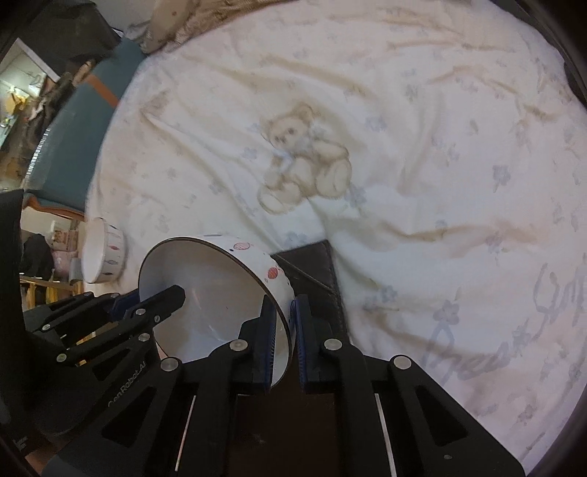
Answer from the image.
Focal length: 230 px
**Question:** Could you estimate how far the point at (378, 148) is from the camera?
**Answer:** The distance from the camera to the point at (378, 148) is 0.177 metres.

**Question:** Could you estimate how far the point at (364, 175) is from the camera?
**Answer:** The distance from the camera to the point at (364, 175) is 0.179 metres.

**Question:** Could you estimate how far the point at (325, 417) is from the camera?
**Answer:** The distance from the camera to the point at (325, 417) is 0.161 metres.

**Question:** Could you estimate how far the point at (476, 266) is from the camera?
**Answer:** The distance from the camera to the point at (476, 266) is 0.128 metres.

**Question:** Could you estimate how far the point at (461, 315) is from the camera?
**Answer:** The distance from the camera to the point at (461, 315) is 0.125 metres.

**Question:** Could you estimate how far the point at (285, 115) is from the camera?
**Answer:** The distance from the camera to the point at (285, 115) is 0.234 metres.

